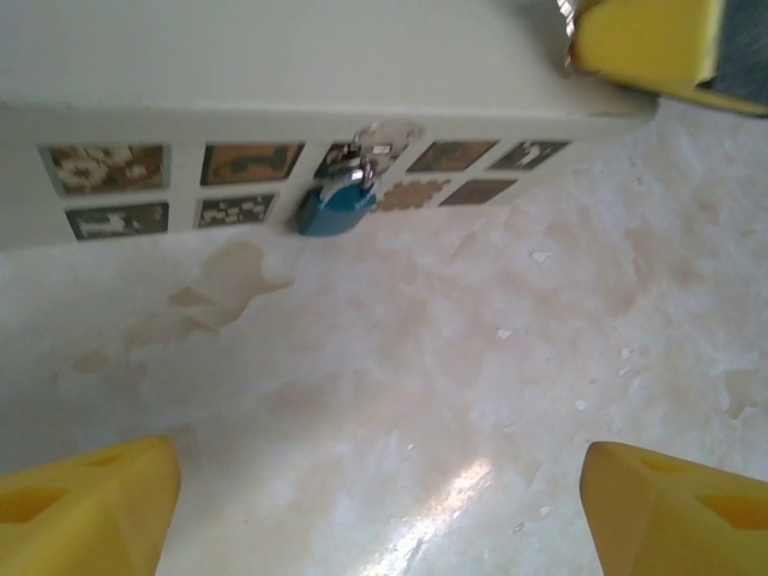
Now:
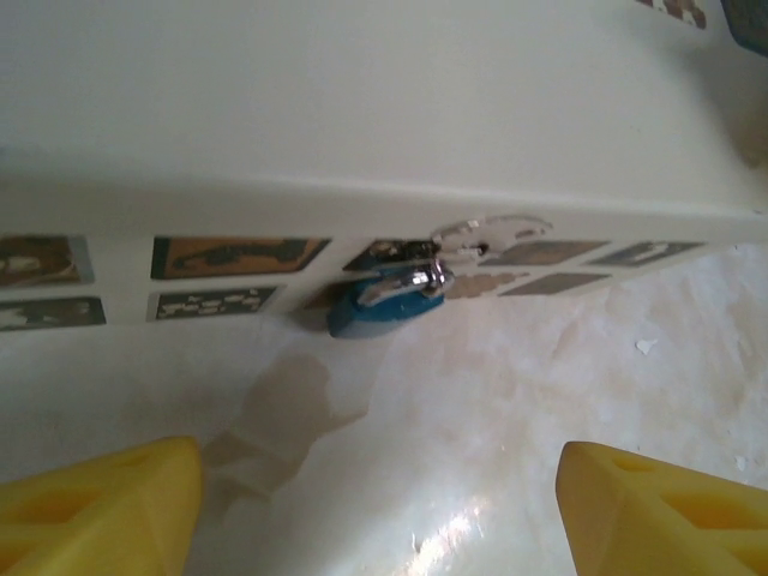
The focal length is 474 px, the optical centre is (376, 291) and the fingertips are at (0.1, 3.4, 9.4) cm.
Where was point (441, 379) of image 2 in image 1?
[354, 265]
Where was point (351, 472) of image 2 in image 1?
[279, 322]
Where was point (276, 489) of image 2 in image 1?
[223, 326]
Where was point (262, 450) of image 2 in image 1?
[213, 301]
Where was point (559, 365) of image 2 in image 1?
[458, 263]
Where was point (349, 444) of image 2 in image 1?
[279, 303]
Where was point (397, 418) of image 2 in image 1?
[318, 289]
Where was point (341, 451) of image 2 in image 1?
[272, 307]
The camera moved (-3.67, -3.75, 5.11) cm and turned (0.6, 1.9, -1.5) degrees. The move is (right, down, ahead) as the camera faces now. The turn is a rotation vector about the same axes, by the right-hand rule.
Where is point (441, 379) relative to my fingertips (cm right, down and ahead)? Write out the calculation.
In image 1: (354, 265)
Lens distortion: small
Without the rotation = (354, 265) rotated by (-0.6, -1.9, 1.5) degrees = (339, 269)
Parallax in y = 269 - 379 = -110 px
Pixels from centre = 269 - 291 = -22 px
Depth = (focal length * move down - pixels from centre * move ahead) / parallax = (474 * (-3.75) - (-22) * 5.11) / (-110) = (-1777.5 - (-112.42)) / (-110) = -1665.08 / (-110) = 15.1 cm
Right of the camera = (x - centre x) * depth / focal length = (441 - 376) * 15.1 / 474 = 2.1 cm
Down from the camera = (y - centre y) * depth / focal length = (379 - 291) * 15.1 / 474 = 2.8 cm
Offset = (right, down, depth) - fingertips = (2.1, 2.8, 15.1) - (0.1, 3.4, 9.4) = (2.0, -0.6, 5.7) cm
If I closed now, would that point be between the fingertips? no
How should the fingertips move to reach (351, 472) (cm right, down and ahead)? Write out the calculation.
In image 1: (279, 322)
Lens distortion: small
Without the rotation = (279, 322) rotated by (-0.6, -1.9, 1.5) degrees = (262, 324)
Parallax in y = 324 - 472 = -148 px
Pixels from centre = 324 - 291 = 33 px
Depth = (focal length * move down - pixels from centre * move ahead) / parallax = (474 * (-3.75) - 33 * 5.11) / (-148) = (-1777.5 - 168.63) / (-148) = -1946.13 / (-148) = 13.1 cm
Right of the camera = (x - centre x) * depth / focal length = (351 - 376) * 13.1 / 474 = -0.7 cm
Down from the camera = (y - centre y) * depth / focal length = (472 - 291) * 13.1 / 474 = 5.0 cm
Offset = (right, down, depth) - fingertips = (-0.7, 5.0, 13.1) - (0.1, 3.4, 9.4) = (-0.8, 1.6, 3.7) cm
If I closed now, would that point be between the fingertips? no
